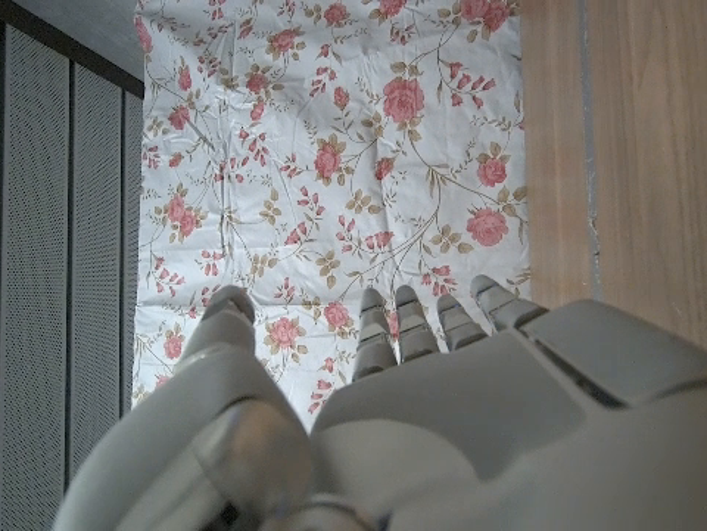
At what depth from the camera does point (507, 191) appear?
21.13 inches

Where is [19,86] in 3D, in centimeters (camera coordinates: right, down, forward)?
(-112.4, -55.5, 120.1)

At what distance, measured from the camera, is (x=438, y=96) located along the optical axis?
597 mm

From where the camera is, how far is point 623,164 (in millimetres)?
211

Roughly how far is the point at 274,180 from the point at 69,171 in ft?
3.605

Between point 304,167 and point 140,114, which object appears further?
point 140,114

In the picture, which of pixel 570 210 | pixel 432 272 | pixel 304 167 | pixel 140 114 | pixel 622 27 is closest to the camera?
pixel 622 27

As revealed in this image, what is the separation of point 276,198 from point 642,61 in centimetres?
61.2

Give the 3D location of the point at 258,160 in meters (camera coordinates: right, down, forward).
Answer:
(-0.200, -0.206, 0.721)

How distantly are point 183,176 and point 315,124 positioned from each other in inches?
13.54

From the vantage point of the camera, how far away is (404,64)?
2.053 ft

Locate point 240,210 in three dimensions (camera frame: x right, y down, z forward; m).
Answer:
(-0.241, -0.109, 0.731)

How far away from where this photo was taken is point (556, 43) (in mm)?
350

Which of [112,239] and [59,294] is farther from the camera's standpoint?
[112,239]

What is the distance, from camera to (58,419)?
1.221 metres

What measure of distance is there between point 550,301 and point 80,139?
1.692 m

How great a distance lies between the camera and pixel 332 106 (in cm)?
67.4

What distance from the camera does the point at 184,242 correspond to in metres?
0.774

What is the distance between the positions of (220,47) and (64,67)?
98.4cm

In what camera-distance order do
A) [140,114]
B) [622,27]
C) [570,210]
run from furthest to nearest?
1. [140,114]
2. [570,210]
3. [622,27]

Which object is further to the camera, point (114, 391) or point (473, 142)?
point (114, 391)

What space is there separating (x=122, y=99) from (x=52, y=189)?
51.7cm

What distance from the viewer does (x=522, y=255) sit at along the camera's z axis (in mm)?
520
